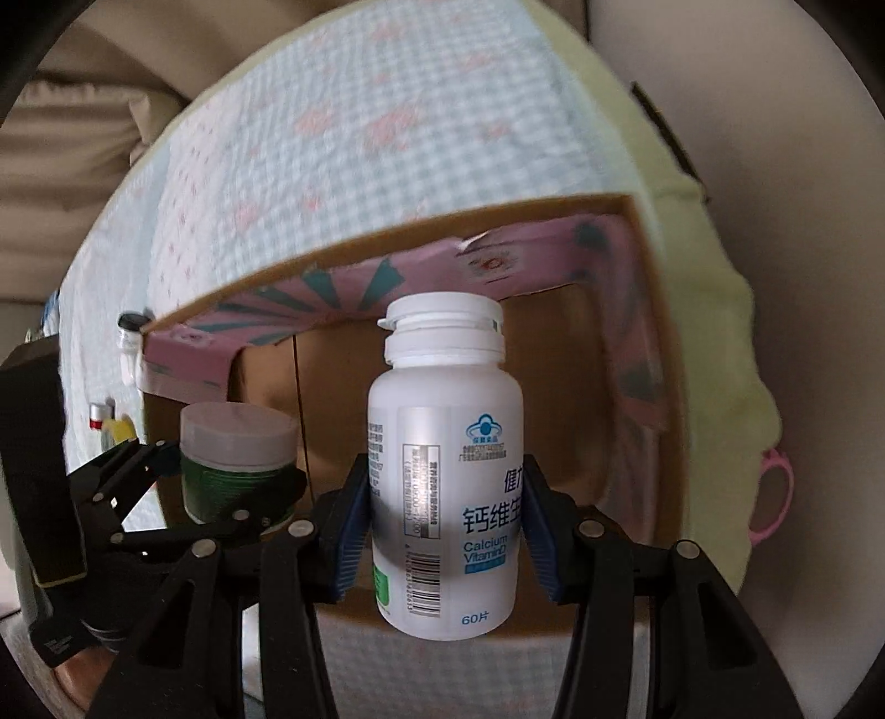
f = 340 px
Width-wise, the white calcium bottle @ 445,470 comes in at 1.9 inches.
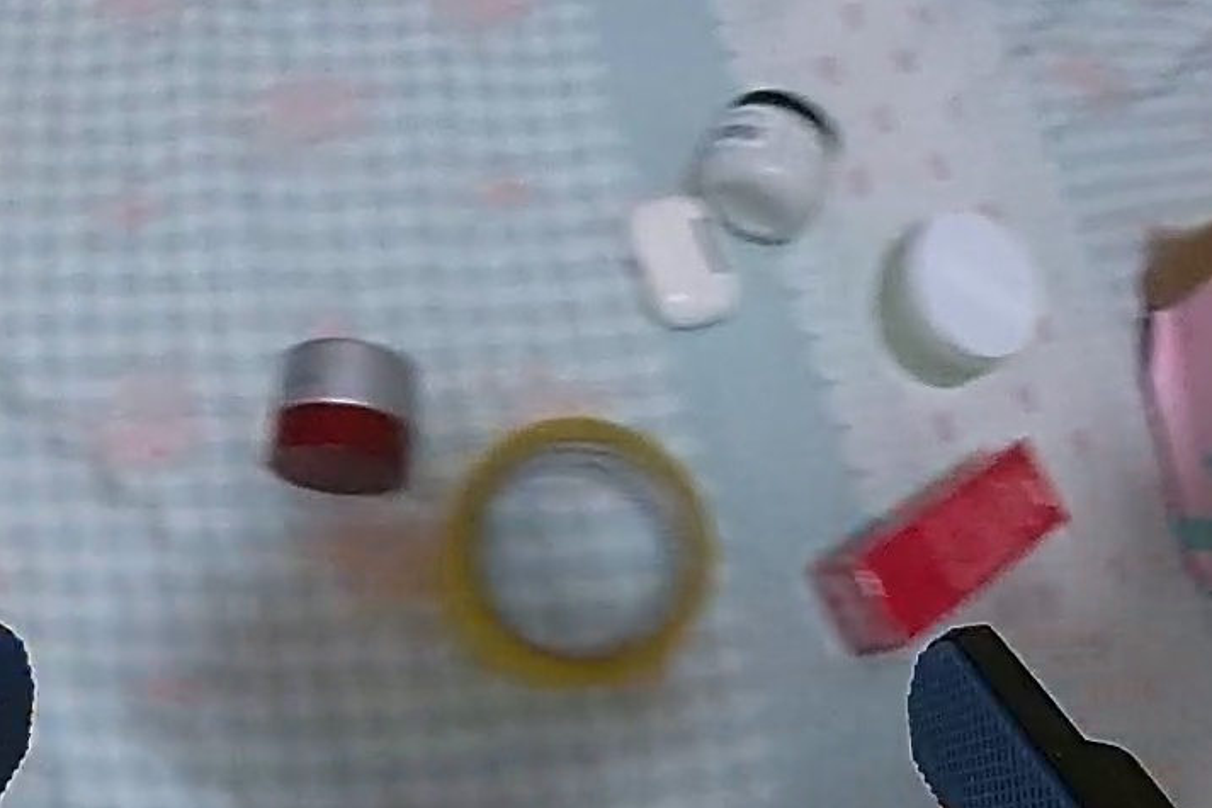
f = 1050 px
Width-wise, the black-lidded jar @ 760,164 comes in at 2.2 inches.
